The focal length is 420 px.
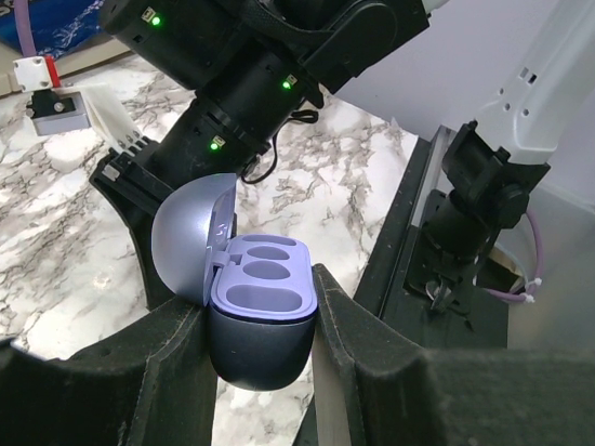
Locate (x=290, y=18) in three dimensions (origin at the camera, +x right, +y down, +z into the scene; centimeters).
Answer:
(-0.4, -12.6, 25.9)

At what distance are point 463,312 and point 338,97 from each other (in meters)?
0.472

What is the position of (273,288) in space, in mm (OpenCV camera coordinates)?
(-6, 16, 106)

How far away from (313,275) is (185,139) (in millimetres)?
173

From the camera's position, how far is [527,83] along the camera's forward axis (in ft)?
1.153

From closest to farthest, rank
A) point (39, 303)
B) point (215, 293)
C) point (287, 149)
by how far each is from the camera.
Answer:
point (215, 293)
point (39, 303)
point (287, 149)

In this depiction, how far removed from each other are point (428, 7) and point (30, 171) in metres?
0.373

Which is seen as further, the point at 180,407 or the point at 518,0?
the point at 518,0

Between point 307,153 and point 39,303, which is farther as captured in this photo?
point 307,153

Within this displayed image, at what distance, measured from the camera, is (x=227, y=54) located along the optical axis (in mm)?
235

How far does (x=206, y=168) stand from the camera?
0.271m

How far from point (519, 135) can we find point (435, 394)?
389 millimetres

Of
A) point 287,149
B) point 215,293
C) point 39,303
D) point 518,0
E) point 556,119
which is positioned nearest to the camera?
point 215,293

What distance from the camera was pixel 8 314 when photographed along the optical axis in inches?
11.65

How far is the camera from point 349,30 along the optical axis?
226 mm

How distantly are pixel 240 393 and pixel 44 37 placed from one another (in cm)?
46.2

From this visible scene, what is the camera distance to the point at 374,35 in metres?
0.231

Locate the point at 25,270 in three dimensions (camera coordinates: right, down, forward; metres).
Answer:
(-0.214, 0.037, 0.324)

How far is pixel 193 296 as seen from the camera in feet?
0.315

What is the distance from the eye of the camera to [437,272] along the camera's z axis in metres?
0.456

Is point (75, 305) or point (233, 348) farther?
point (75, 305)

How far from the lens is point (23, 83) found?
9.69 inches

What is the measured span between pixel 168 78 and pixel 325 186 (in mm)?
278
